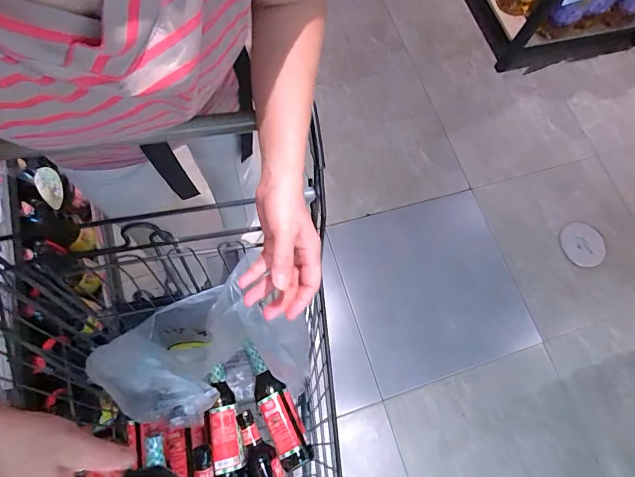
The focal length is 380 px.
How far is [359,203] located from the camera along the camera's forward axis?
1.315 m

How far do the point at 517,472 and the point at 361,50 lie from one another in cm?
156.2

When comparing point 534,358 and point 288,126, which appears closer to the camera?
point 288,126

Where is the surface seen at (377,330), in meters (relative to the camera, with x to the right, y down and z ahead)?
(0.192, 0.298, 1.221)

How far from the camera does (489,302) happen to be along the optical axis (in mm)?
1269

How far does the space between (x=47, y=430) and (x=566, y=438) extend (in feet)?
4.408

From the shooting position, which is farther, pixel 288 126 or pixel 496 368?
pixel 496 368

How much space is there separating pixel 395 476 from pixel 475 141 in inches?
46.60

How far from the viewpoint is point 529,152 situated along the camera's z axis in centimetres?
145.6

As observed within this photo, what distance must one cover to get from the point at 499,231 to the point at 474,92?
573 mm

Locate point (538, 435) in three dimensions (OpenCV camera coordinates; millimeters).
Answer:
(663, 590, 1133)

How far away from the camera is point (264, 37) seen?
1.296 feet

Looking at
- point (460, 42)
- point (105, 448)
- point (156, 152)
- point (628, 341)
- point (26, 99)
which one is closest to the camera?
point (26, 99)

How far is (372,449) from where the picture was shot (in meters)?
1.085

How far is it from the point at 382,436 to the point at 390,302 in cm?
40.1

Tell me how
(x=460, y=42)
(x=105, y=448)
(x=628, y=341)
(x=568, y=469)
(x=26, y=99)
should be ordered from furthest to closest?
(x=460, y=42)
(x=628, y=341)
(x=568, y=469)
(x=105, y=448)
(x=26, y=99)

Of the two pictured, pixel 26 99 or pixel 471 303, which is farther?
pixel 471 303

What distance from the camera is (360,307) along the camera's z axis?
1241 mm

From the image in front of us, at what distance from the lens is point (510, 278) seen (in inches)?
50.85

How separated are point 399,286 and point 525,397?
0.504 meters

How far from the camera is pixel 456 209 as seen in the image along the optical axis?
137.0 cm

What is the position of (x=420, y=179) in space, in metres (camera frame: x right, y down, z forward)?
(0.374, -0.215, 1.380)

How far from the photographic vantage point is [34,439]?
313mm
